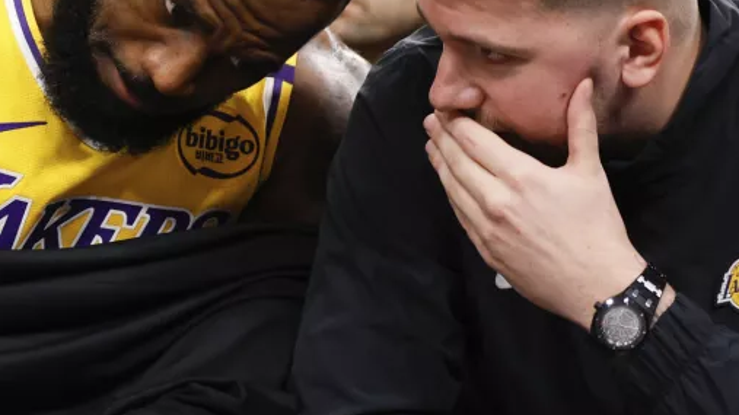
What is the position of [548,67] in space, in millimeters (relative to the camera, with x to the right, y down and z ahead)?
(241, -188, 2220)

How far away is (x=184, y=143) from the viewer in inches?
102

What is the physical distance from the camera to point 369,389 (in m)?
2.35

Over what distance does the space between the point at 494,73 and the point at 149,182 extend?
633 mm

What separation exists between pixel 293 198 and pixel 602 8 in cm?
70

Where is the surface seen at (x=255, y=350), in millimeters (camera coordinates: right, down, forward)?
(-172, 216, 2500)

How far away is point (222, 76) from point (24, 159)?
32 centimetres

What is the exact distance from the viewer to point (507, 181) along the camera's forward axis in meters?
2.20

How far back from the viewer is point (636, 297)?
2.13 metres

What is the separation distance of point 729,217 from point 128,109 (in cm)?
89

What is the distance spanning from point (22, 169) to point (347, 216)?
49 centimetres

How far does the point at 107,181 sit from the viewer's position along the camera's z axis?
100 inches

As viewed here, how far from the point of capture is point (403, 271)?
240cm

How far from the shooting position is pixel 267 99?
8.75ft

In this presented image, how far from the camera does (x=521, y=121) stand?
226 cm

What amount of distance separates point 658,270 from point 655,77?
28 cm

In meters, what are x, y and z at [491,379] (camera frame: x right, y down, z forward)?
(0.18, 0.26, 2.48)

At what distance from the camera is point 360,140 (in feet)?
8.03
